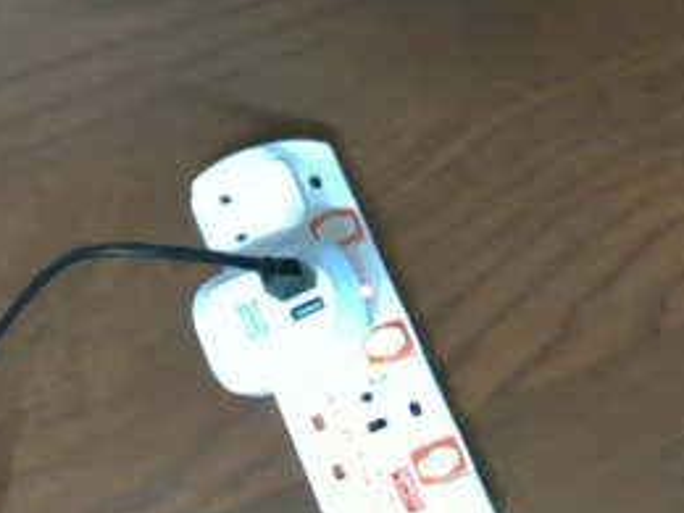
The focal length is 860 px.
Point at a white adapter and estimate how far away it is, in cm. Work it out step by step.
Location: (309, 338)
Edges: (318, 506), (464, 440)
Size in the image = sqrt((464 - 318)^2 + (506 - 440)^2) = 160 px
True size ≈ 6.7 cm
Depth = focal length * true size / size in the image = 860 * 6.7 / 160 = 36.0 cm
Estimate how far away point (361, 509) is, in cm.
35.3
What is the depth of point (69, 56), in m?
0.434
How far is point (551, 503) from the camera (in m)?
0.367
